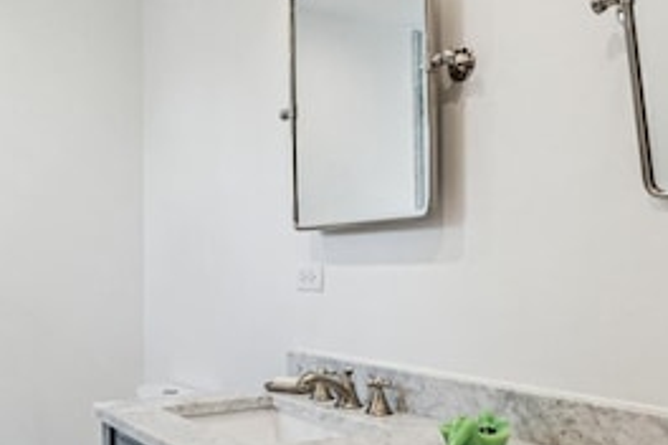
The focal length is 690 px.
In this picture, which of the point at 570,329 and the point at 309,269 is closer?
the point at 570,329

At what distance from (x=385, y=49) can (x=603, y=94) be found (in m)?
0.55

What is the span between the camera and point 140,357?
2.72 metres

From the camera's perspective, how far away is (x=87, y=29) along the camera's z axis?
2.70m

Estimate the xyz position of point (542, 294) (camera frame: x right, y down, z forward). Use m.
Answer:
(0.38, 0.14, 1.36)

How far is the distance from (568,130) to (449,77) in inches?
11.8

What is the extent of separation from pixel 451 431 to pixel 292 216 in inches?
36.6

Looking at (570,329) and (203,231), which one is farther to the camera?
(203,231)

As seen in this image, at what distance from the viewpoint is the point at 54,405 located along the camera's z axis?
2473 millimetres

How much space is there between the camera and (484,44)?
1500 mm

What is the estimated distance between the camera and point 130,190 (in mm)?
2755

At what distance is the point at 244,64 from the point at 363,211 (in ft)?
2.53

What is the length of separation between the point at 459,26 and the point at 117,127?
1.64m

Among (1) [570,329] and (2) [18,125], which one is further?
(2) [18,125]

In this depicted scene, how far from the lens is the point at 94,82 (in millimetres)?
2698

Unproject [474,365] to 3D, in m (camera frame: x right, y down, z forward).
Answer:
(0.28, 0.30, 1.47)

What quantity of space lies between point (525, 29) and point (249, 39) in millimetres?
1013

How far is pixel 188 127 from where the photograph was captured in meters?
2.51

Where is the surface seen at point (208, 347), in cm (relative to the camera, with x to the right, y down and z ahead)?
(-44, 44, 233)

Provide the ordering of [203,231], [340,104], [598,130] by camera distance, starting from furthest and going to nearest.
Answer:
[203,231], [340,104], [598,130]

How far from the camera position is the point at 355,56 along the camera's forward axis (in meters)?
1.79

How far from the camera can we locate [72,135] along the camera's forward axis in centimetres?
262

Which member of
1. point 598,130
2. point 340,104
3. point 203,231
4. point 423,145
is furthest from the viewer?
point 203,231
